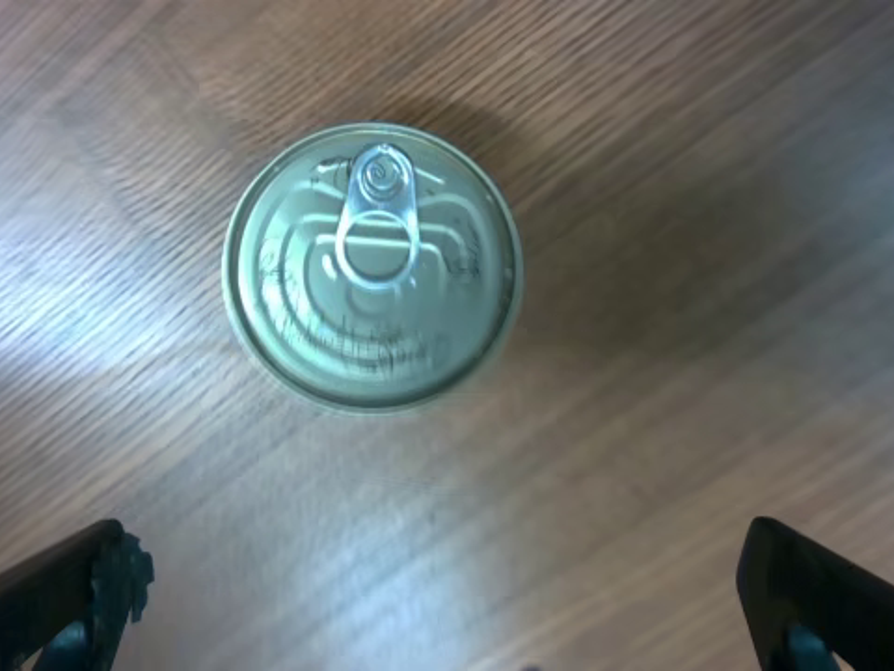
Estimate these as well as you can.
- Is the can at pixel (373, 267) positioned less than 4 cm from the arm's fingertips?
- No
